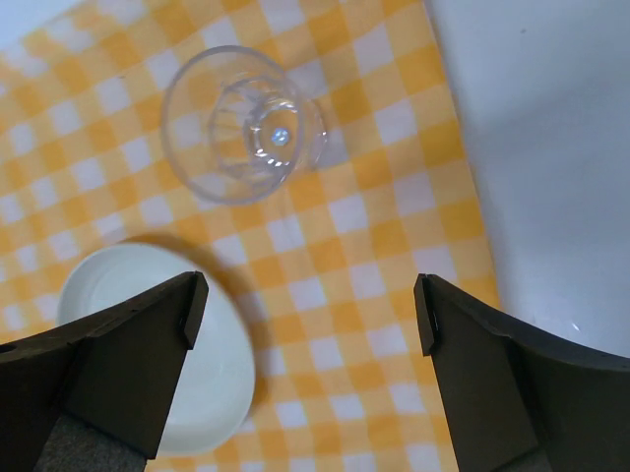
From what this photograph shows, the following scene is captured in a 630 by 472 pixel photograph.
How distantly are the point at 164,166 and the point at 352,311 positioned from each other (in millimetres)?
189

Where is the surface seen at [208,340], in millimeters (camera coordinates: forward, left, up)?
(335, 101, -94)

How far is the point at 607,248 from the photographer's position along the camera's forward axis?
0.251m

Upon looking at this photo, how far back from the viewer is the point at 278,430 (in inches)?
13.27

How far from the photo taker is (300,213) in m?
0.293

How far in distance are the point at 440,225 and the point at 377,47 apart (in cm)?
12.5

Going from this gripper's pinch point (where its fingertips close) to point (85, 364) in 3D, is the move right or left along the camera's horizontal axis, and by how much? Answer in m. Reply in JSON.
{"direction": "left", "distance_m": 0.044}

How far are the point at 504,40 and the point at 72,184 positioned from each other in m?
0.356

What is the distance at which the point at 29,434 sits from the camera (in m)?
0.066

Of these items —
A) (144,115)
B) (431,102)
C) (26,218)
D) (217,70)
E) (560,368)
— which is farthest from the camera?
(26,218)

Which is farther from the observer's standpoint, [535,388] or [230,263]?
[230,263]

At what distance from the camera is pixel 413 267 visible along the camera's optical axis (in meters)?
0.269

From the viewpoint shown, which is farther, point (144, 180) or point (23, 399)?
point (144, 180)

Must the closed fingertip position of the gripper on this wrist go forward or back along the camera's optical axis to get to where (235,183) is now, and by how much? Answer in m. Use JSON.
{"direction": "forward", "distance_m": 0.096}

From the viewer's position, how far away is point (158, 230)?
0.324 m

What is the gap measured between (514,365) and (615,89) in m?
0.238

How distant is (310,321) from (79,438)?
0.771 feet

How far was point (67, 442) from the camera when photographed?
7.5 cm

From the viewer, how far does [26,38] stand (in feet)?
1.038

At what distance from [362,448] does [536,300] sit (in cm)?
17.8

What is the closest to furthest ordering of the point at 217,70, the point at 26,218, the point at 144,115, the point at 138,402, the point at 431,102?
the point at 138,402, the point at 431,102, the point at 217,70, the point at 144,115, the point at 26,218

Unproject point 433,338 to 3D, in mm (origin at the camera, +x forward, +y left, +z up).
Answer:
(131, -37, -36)

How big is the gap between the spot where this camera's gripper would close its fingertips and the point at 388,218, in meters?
0.133

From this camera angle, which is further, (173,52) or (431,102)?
(173,52)

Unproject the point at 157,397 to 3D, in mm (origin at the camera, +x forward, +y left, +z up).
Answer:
(114, 50, -49)

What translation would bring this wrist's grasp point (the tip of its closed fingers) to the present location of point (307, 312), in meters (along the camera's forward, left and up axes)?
(0.158, 0.007, -0.044)

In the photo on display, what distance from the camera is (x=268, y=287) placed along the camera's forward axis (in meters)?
0.312
